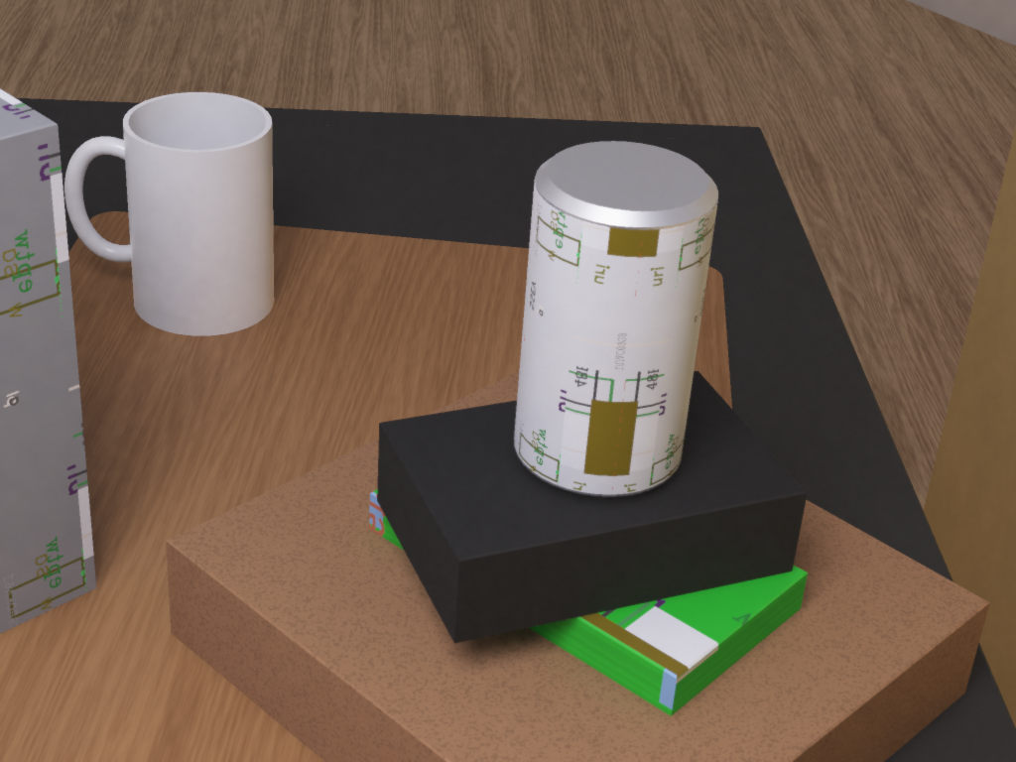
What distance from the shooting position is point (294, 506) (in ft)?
2.403

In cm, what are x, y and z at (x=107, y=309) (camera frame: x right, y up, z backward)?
(-22.7, 4.1, -96.4)

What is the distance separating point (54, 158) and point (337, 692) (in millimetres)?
229

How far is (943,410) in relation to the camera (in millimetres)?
2097

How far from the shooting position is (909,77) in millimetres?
3034

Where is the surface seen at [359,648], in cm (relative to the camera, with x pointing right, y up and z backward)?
(-5.7, -10.3, -65.8)

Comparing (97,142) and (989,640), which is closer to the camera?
(97,142)

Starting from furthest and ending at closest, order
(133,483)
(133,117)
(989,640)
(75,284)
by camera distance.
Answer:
1. (989,640)
2. (75,284)
3. (133,117)
4. (133,483)

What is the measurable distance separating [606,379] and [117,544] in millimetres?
285

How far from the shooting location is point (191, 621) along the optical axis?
71.7 centimetres

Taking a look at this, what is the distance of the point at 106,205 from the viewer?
1073 mm

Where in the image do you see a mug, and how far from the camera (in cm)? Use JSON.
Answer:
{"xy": [190, 210], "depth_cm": 90.5}

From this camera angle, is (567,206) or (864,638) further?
(864,638)

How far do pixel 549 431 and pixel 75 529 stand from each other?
0.748 feet

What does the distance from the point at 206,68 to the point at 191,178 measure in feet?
6.703

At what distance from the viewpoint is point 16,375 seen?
675 millimetres

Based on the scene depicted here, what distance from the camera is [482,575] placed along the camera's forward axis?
2.033ft

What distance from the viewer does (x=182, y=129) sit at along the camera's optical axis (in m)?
0.959
